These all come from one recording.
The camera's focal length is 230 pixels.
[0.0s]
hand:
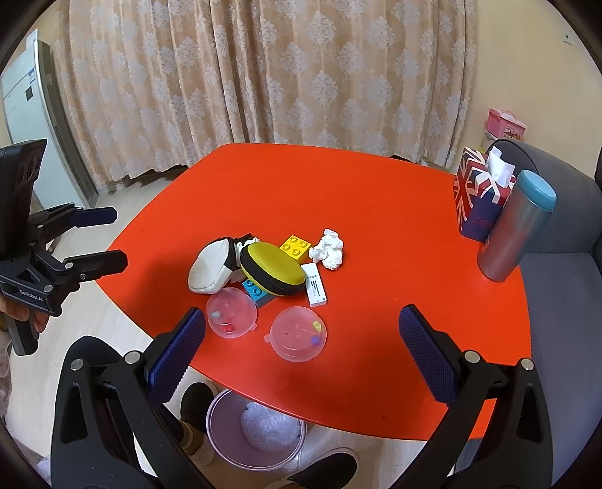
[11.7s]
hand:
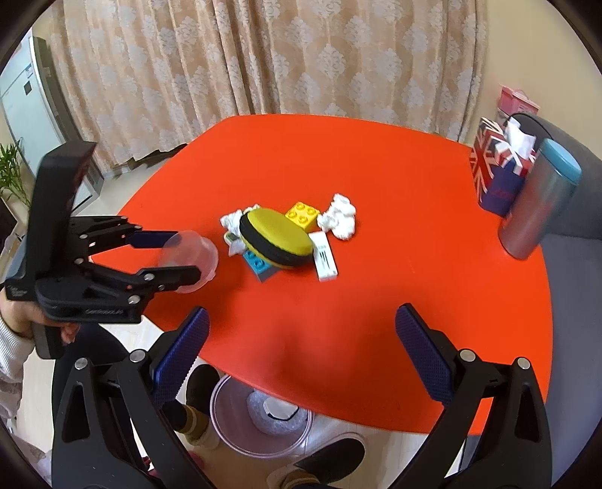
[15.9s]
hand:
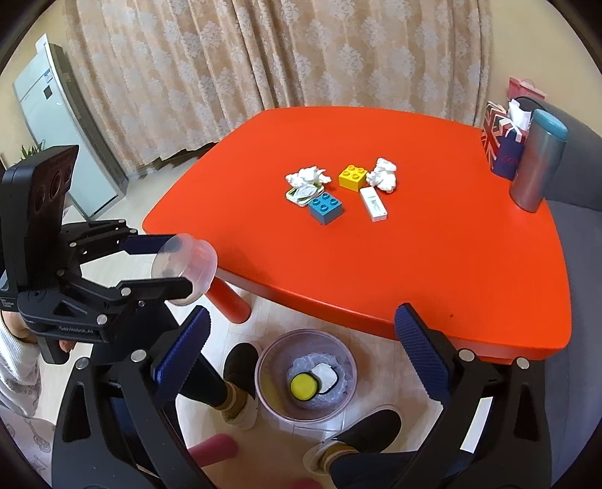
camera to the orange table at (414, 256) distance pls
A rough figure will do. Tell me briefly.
237mm or so.

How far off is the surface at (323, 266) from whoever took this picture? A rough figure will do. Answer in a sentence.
The depth is 252mm.

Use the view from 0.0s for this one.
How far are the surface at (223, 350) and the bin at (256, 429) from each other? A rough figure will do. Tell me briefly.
~448mm

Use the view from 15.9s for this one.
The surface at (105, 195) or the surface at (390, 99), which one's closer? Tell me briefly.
Should be the surface at (390, 99).

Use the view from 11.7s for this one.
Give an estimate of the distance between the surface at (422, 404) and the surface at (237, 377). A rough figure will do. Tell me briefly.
Close to 166mm.

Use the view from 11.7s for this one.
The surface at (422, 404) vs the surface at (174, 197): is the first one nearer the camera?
yep

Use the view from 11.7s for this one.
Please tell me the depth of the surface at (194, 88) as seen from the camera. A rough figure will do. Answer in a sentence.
That's 926mm.

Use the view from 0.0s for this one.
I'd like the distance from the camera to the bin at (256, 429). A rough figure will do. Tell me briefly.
462mm from the camera.

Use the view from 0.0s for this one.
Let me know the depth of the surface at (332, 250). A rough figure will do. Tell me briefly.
281mm.

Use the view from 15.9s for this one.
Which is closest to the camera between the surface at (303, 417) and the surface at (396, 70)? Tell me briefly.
The surface at (303, 417).

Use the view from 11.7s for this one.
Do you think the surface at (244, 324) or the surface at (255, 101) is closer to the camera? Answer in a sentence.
That's the surface at (244, 324).

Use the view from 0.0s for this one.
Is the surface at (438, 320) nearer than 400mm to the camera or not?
yep

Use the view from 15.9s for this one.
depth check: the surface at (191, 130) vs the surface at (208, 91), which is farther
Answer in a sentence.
The surface at (191, 130) is further.

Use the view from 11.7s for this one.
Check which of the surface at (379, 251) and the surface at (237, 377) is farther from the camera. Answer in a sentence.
The surface at (379, 251) is farther.

